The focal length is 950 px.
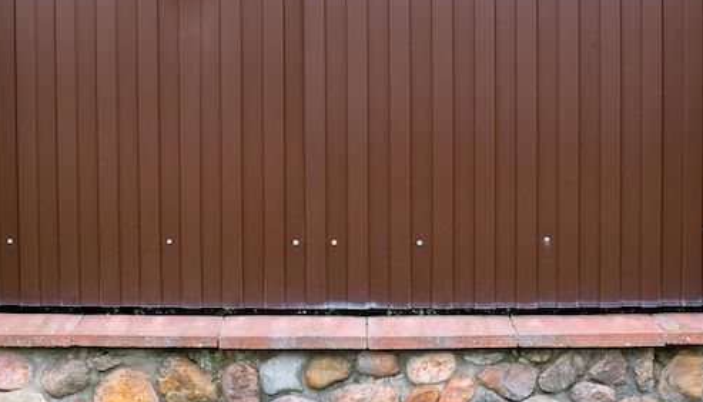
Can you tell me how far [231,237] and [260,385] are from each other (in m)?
0.54

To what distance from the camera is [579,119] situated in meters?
3.41

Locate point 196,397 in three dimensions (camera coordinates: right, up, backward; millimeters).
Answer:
(-545, -686, -3307)

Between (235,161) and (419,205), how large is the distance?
2.24 feet

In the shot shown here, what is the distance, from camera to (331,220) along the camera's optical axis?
344 cm

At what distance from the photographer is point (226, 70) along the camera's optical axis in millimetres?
3396

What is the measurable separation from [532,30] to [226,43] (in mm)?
1097

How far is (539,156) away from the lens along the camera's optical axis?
11.2ft

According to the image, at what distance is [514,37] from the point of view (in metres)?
3.40

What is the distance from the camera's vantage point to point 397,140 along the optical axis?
3417 mm

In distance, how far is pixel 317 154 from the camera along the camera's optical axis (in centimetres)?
342

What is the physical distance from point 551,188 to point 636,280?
1.51ft

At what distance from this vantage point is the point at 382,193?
3.43 meters

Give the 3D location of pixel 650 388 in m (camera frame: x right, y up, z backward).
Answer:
(1.05, -0.66, -3.36)

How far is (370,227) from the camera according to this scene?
345 cm

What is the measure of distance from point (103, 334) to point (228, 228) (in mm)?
575

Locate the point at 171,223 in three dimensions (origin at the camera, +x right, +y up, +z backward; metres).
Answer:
(-0.66, -0.08, -3.44)

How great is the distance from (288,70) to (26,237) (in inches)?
44.8
